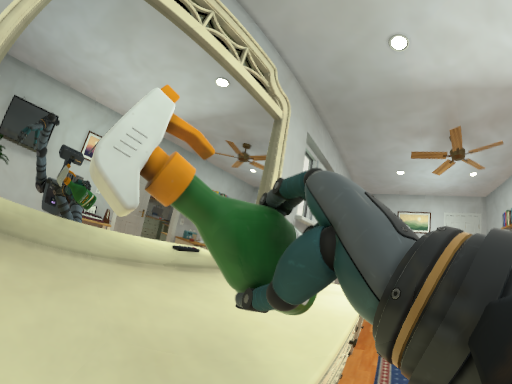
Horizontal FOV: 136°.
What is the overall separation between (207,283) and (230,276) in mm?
452

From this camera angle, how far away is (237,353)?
8.21 inches

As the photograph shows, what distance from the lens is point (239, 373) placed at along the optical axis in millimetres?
165

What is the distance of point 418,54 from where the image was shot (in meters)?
0.94

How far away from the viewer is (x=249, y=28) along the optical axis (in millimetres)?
1050

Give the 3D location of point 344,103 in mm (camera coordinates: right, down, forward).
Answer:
(797, -797, 1717)

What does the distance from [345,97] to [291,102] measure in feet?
1.82

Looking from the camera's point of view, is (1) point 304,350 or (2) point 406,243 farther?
(1) point 304,350

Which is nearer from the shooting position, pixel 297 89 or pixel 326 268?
pixel 326 268

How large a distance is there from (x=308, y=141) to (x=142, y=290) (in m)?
1.83

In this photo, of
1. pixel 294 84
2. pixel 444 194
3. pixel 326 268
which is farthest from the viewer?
pixel 444 194

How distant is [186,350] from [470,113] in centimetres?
240.3

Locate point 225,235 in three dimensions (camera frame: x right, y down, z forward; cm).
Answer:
(-2.1, 2.9, 14.2)

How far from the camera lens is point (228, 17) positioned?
755 mm

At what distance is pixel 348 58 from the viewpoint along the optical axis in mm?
1218

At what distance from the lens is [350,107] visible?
1.75 m

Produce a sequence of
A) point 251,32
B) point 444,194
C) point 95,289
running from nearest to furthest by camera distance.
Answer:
point 95,289
point 251,32
point 444,194

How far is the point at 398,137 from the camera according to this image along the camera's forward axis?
1951 millimetres

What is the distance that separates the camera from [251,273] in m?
0.15

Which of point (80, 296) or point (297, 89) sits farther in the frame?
point (297, 89)

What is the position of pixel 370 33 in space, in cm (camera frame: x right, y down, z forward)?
(71.4, -98.8, 95.3)

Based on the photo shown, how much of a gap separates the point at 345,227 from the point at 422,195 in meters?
4.61

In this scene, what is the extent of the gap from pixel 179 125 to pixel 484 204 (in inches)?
199.97
